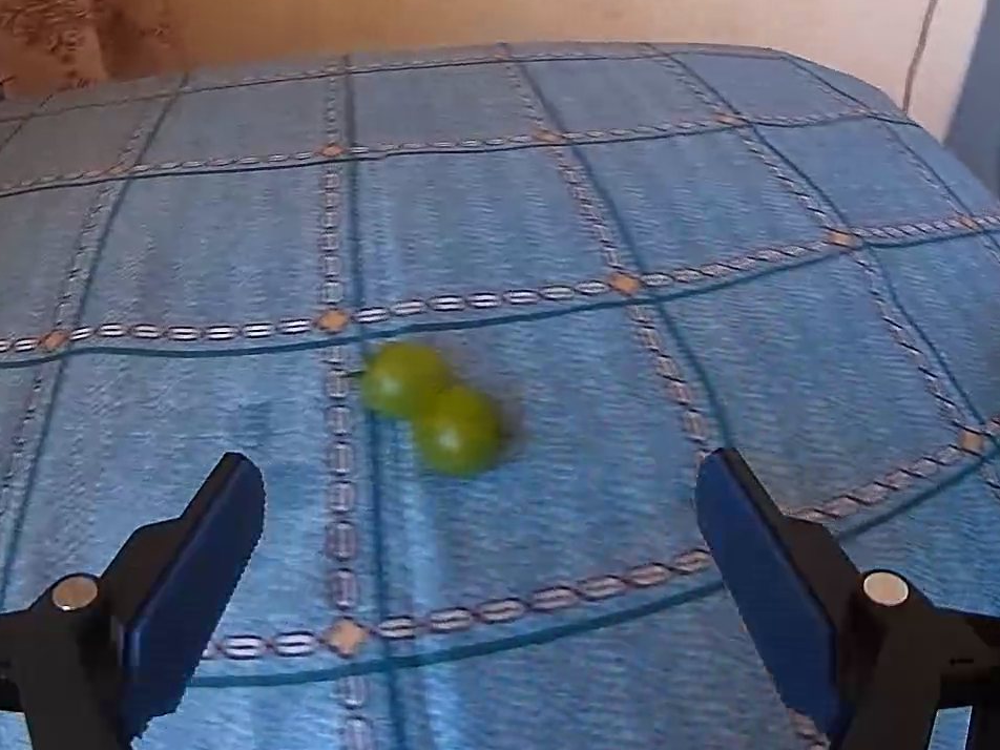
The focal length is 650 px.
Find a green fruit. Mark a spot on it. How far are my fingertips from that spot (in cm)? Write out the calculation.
Where the fingertips would meet: at (476, 452), depth ≈ 13.1 cm
Green fruit: at (460, 432), depth ≈ 19.9 cm
Forward = object depth − fingertip depth = 19.9 − 13.1 = 6.8 cm
Right of the fingertips ≈ -0.5 cm
Down from the fingertips ≈ 1.2 cm
Distance = √(forward² + right² + down²) = √(6.8² + (-0.5)² + 1.2²) = 6.9 cm
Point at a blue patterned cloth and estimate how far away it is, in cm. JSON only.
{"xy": [488, 711], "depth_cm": 15.2}
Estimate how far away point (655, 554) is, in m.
0.190
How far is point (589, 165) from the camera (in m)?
0.351
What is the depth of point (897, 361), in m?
0.245
